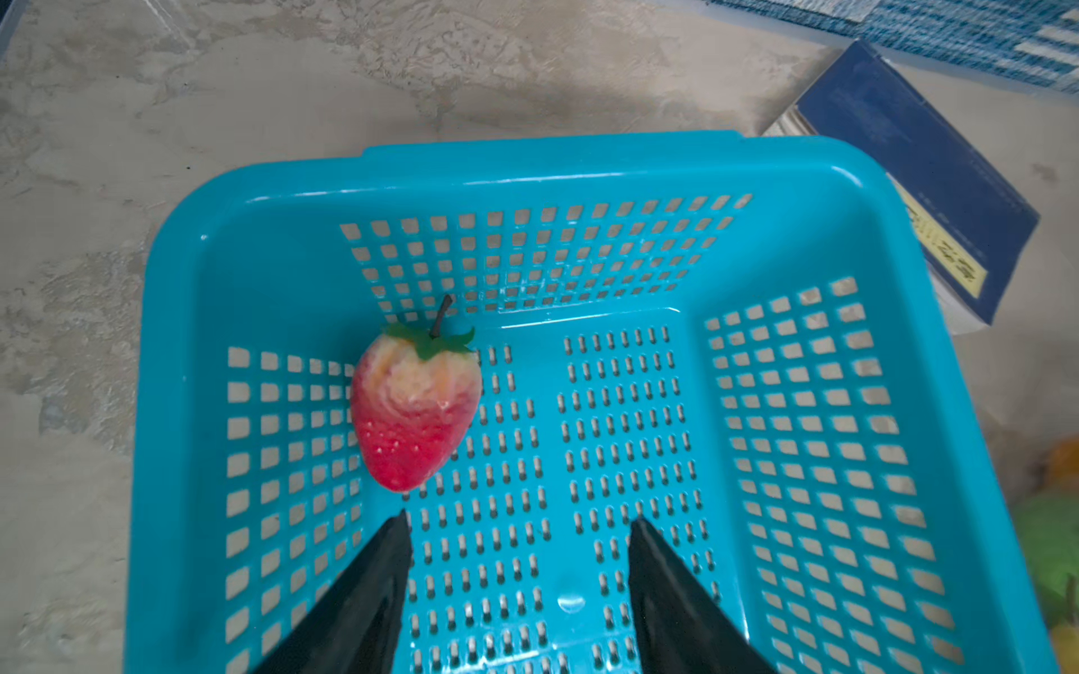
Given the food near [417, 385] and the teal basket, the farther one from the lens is the teal basket.
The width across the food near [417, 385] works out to 61 mm.
